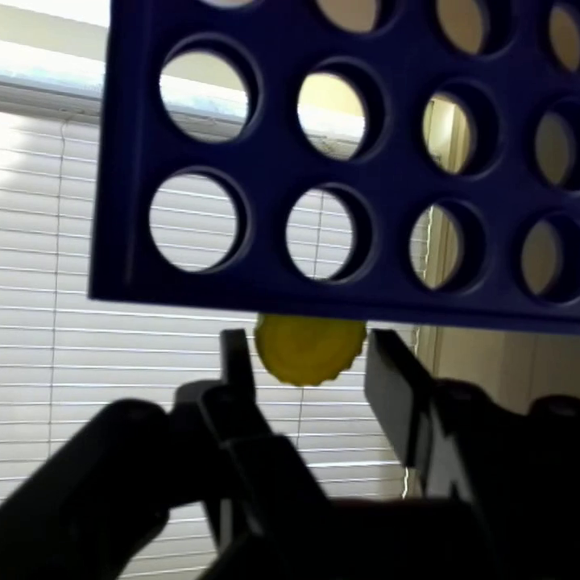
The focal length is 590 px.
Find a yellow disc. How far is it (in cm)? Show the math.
Pixel: (309, 347)
Endpoints: (306, 385), (311, 317)
Size in the image = √((311 − 306)² + (385 − 317)²) = 68 px
Actual size ≈ 2.0 cm
Distance from the camera = focal length × actual size / size in the image = 590 × 2.0 / 68 = 17.4 cm
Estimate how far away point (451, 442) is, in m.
0.10
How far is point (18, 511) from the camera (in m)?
0.09
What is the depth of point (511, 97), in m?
0.17
